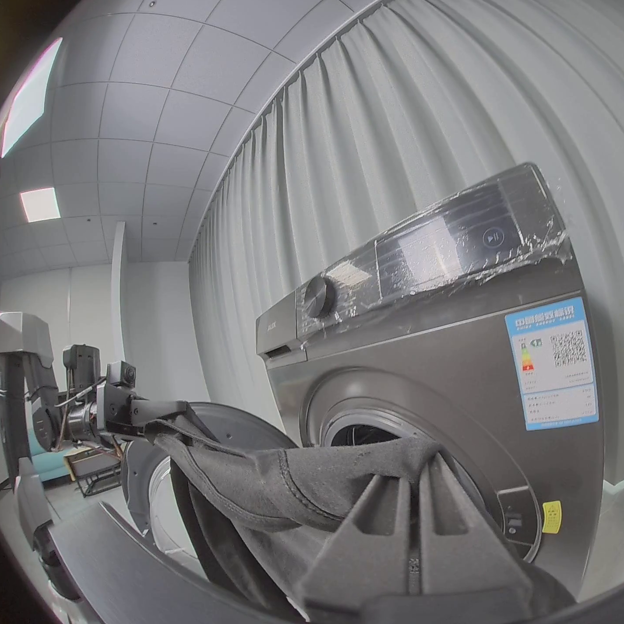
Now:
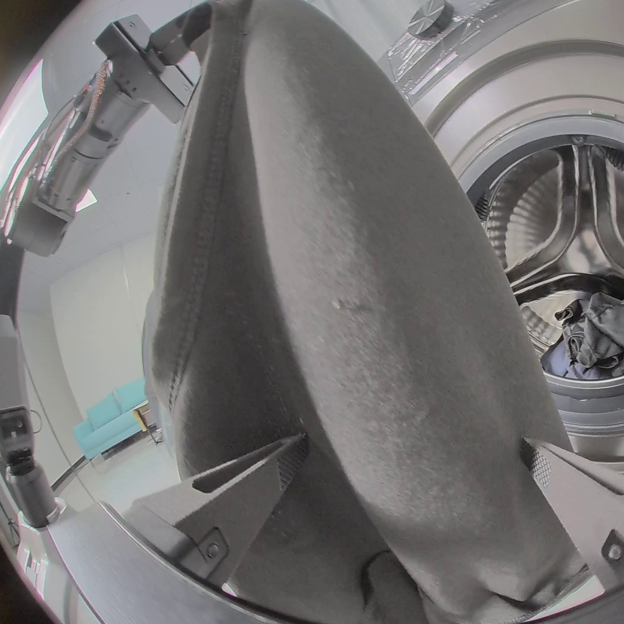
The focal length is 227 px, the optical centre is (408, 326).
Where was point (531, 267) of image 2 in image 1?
hidden
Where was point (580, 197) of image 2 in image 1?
hidden
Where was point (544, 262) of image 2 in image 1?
hidden
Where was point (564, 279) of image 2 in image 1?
hidden
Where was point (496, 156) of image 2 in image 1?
[354, 421]
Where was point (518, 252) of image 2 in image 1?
hidden
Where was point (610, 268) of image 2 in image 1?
hidden
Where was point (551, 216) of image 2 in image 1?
hidden
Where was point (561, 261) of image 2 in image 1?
hidden
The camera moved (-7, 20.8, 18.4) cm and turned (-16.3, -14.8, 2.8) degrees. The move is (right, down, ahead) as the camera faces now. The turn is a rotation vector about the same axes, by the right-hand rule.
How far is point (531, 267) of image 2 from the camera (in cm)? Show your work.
Match in image 1: hidden, so can't triangulate
Depth by eye ≈ 45.8 cm
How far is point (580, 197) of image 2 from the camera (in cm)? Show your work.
Match in image 1: hidden, so can't triangulate
Depth by eye ≈ 32.3 cm
